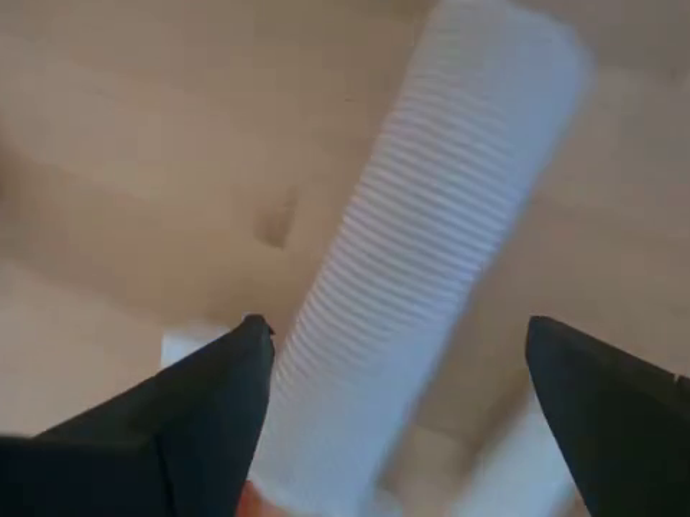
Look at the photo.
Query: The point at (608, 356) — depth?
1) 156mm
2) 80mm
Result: 2
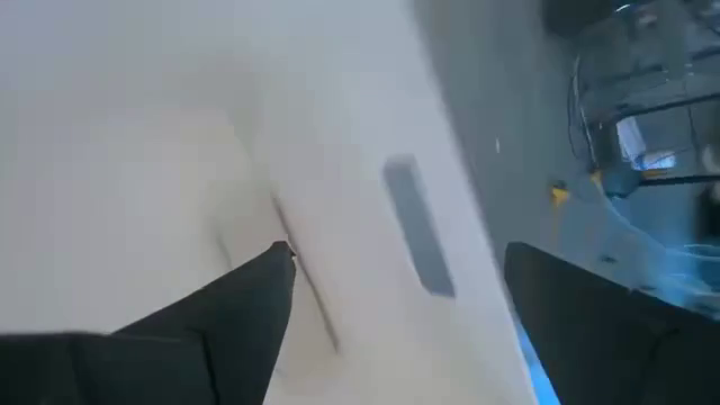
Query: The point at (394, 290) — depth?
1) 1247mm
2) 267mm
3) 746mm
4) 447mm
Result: 2
